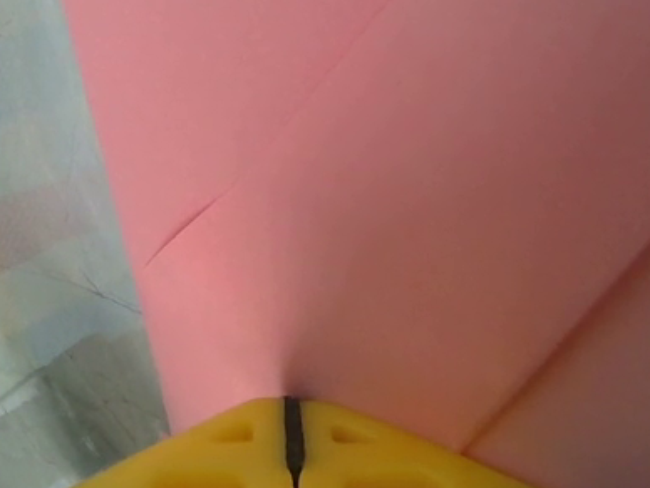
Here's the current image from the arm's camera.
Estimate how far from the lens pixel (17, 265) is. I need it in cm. 16.3 centimetres
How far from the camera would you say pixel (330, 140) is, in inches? 2.7 inches
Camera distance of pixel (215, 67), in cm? 7.6 centimetres
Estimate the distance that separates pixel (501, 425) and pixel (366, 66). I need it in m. 0.040 metres
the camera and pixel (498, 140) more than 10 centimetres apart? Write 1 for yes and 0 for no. 0
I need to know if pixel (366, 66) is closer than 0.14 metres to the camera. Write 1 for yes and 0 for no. 1
